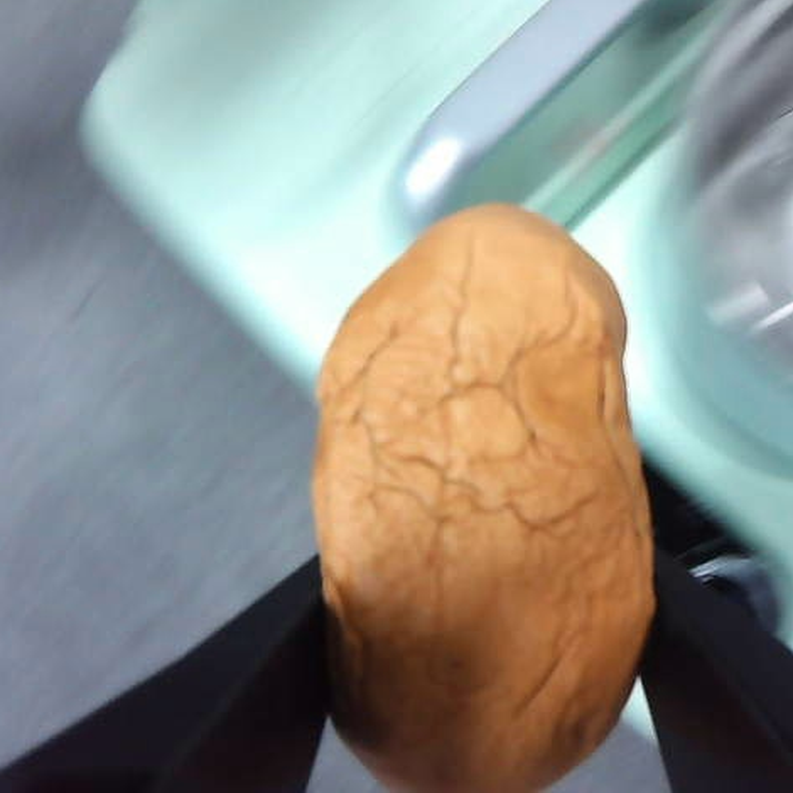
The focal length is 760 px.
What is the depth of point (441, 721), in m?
0.097
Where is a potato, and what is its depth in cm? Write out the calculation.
Position in the image: (480, 491)
Edges: (314, 517), (645, 486)
Size in the image = √((645 - 314)² + (517 - 486)²) = 332 px
True size ≈ 4.6 cm
Distance = focal length · true size / size in the image = 760 · 4.6 / 332 = 10.5 cm
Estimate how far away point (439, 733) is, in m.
0.097
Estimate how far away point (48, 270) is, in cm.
36.7
